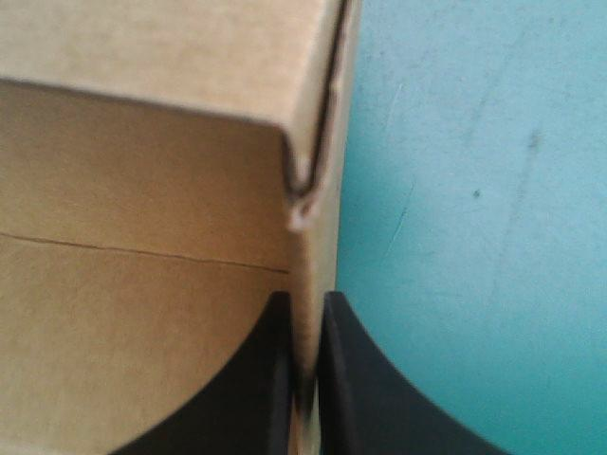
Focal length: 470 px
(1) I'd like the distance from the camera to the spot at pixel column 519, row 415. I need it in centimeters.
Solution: The depth is 25.2 cm.
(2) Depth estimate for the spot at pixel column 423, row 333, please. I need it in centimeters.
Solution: Roughly 25.3 cm from the viewpoint.
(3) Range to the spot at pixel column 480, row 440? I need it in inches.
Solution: The spot at pixel column 480, row 440 sits about 2.4 in away.
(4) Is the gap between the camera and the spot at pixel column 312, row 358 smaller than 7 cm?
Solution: no
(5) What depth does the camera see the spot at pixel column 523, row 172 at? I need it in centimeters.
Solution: About 24.0 cm from the camera.
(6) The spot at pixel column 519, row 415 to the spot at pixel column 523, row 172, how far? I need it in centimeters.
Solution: Roughly 13.0 cm.
